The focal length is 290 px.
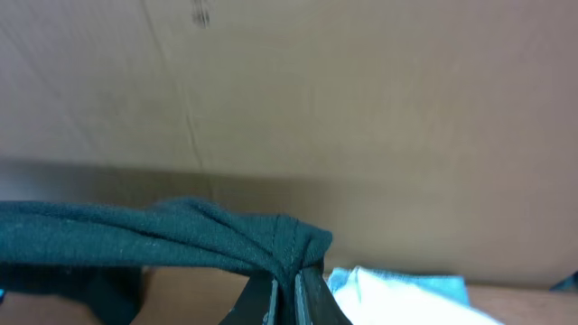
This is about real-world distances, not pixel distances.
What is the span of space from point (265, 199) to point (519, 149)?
1.105 feet

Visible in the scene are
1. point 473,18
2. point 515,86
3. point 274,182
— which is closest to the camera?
point 473,18

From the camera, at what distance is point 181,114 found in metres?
0.340

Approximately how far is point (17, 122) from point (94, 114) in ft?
0.355

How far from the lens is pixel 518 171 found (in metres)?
0.375

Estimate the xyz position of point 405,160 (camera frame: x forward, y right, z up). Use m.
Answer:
(0.373, 0.152, 0.001)

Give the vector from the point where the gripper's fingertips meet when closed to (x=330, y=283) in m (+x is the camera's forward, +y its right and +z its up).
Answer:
(0.448, 0.083, -0.192)

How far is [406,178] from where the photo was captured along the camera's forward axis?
39.7 cm

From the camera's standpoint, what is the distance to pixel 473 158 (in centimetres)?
36.4

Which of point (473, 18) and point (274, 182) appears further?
point (274, 182)

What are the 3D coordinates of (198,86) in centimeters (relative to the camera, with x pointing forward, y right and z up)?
(31.2, -9.4, 8.0)

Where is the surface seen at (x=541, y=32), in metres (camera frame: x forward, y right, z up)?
(0.254, 0.223, 0.112)

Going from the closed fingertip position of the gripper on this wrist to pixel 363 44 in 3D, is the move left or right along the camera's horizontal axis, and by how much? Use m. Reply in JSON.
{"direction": "right", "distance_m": 0.072}

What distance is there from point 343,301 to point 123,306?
41.0cm

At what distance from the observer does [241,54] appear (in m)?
0.284

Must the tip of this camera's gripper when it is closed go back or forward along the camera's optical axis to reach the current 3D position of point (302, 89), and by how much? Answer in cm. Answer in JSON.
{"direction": "forward", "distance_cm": 21.3}

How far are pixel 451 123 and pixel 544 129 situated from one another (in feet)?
0.345

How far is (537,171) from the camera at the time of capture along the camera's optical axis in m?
0.375

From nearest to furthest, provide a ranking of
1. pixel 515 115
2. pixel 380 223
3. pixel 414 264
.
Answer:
pixel 515 115 → pixel 380 223 → pixel 414 264

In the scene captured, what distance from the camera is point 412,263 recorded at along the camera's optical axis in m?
0.569

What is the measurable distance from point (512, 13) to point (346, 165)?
0.730 ft

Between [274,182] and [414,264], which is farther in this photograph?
[414,264]

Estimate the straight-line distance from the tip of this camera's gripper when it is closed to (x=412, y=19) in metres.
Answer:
0.248

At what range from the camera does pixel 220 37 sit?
27.3 centimetres

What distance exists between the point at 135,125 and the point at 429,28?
0.334 metres

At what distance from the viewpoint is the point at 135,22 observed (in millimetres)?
266
